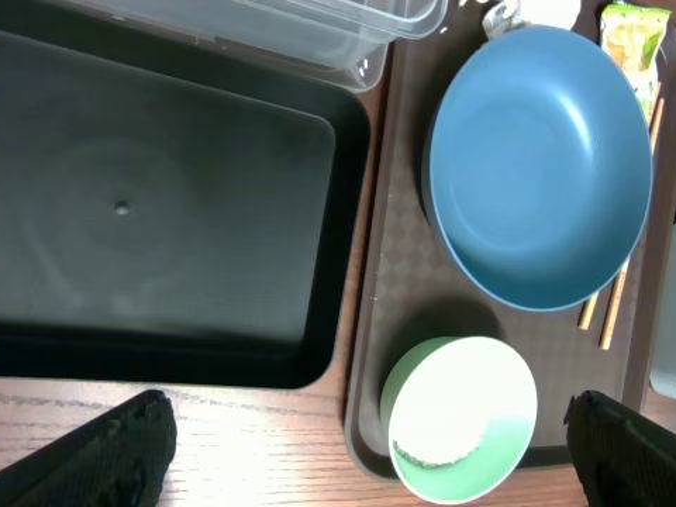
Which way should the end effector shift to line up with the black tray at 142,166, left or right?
Should be left.

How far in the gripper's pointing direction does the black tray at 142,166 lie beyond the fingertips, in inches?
Looks like 7.8in.

